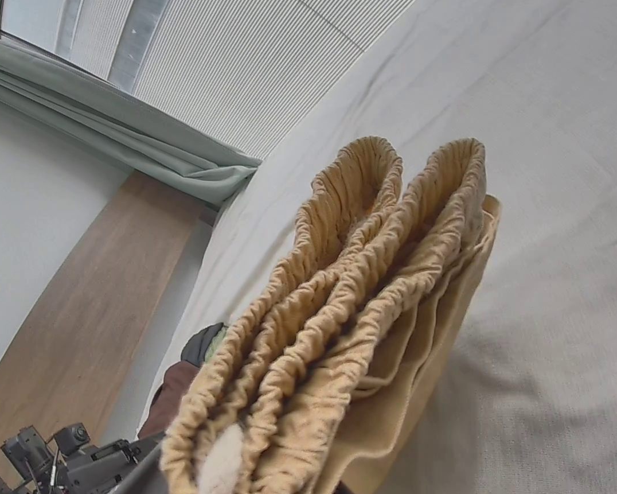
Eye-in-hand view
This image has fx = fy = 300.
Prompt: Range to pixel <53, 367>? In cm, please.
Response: Estimated at 63.6 cm.

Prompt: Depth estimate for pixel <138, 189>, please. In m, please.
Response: Somewhere near 1.192 m.

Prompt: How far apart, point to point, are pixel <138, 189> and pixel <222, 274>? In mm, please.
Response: Looks like 715 mm.

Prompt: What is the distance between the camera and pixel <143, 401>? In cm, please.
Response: That's 77.4 cm.

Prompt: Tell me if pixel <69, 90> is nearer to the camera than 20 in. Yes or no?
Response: no

